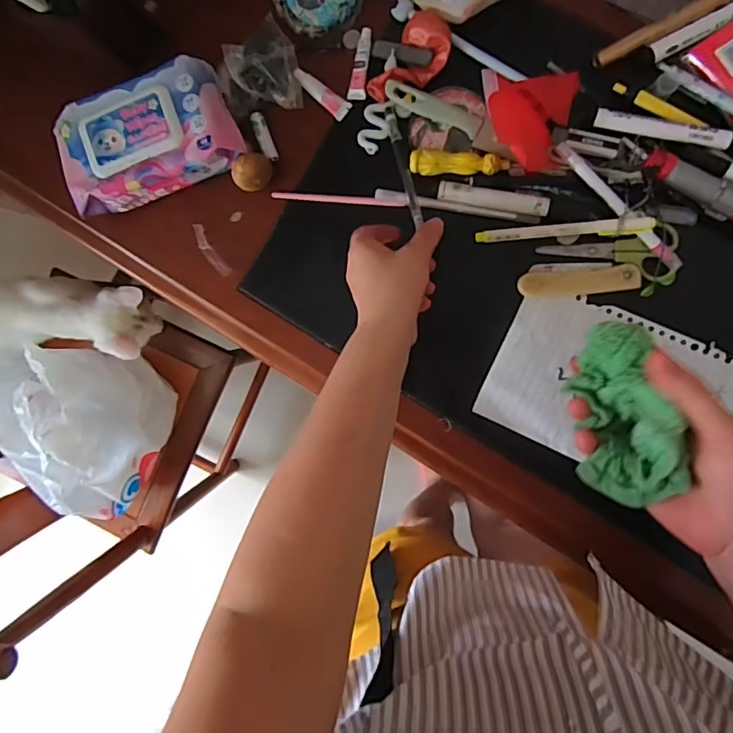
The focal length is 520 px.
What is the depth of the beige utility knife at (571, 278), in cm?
46.1
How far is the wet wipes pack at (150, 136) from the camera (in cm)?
50.3
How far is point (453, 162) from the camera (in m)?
0.461
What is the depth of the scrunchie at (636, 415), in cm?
32.5
